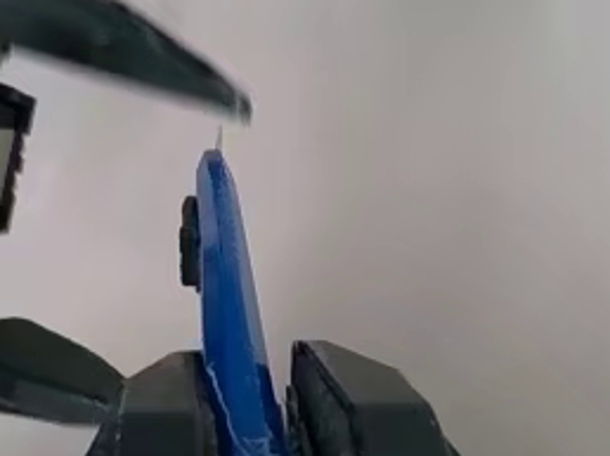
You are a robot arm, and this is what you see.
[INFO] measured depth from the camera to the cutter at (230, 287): 9.8 cm.
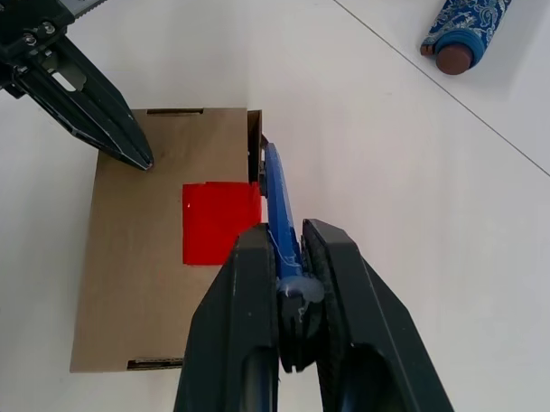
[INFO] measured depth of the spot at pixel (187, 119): 21.6 cm.
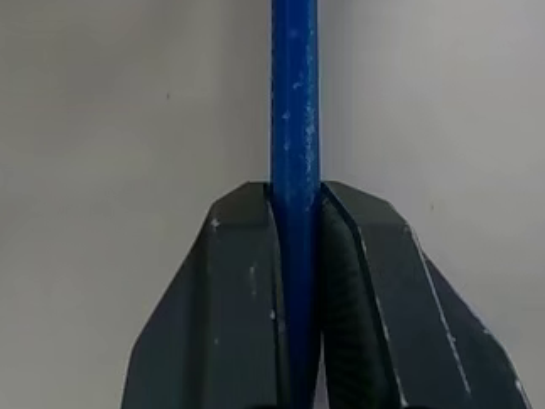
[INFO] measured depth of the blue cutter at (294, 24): 9.6 cm.
